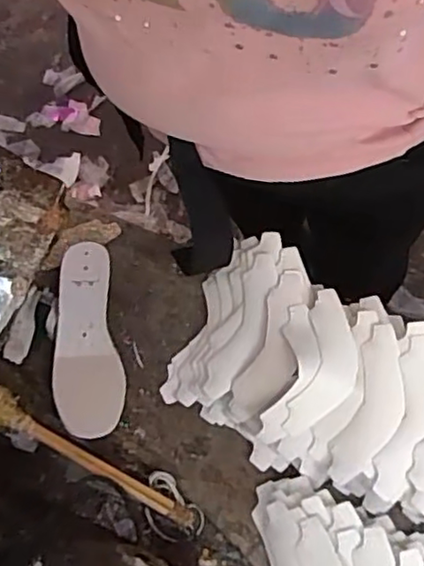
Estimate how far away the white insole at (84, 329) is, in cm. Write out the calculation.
Opposite edges: (89, 241), (89, 440)
Real span ≈ 16.1 cm
Span in pixels = 440 - 241 = 199 px
Focal length ≈ 620 px
Depth = focal length · real span / span in pixels = 620 · 16.1 / 199 = 50.2 cm
